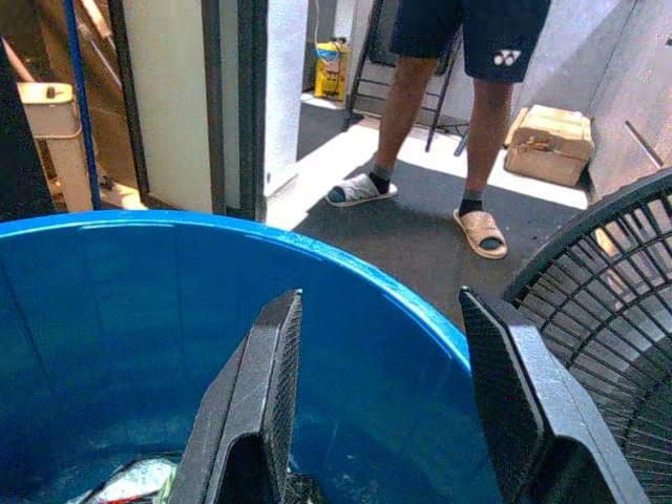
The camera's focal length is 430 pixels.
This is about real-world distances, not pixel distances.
The spot at pixel <98, 393> to the spot at pixel <540, 319>, how far?
Answer:
around 27.4 centimeters
Quick one: the spot at pixel <540, 319> or the spot at pixel <98, 393>, which is farther out from the camera?
Answer:
the spot at pixel <98, 393>
In three-dimensional space, how far apart are the spot at pixel <103, 485> and the spot at pixel <229, 128>?
Answer:
around 86.1 centimeters
Is the spot at pixel <169, 198> farther from the camera than the spot at pixel <103, 485>? Return a boolean.
Answer:
true
Report the depth value at the spot at pixel <229, 128>.
Answer:
around 102.8 centimeters
In this photo, does the spot at pixel <421, 354> lie less than 9.2 centimeters from the point the shot was taken from? Return a boolean.
Answer:
false
How far into the scene is the spot at pixel <76, 436>, counting from the camera?
Answer:
around 28.4 centimeters
Estimate the real-world distance between the spot at pixel <169, 198> and the spot at pixel <421, 354>.
Answer:
around 107.8 centimeters
